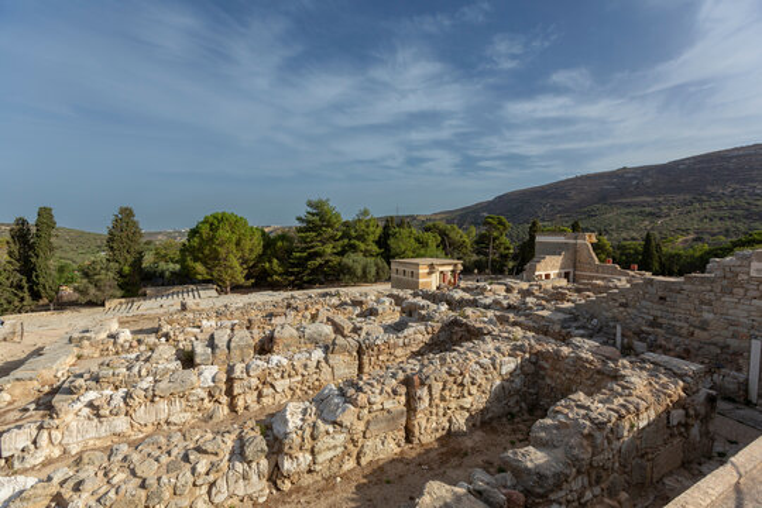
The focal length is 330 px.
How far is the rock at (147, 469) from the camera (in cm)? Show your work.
Edges: (134, 467), (158, 467)
Actual size ≈ 26.4 cm
Size in pixels = 158 - 134 = 24 px
Distance = focal length × actual size / size in pixels = 330 × 26.4 / 24 = 363.0 cm
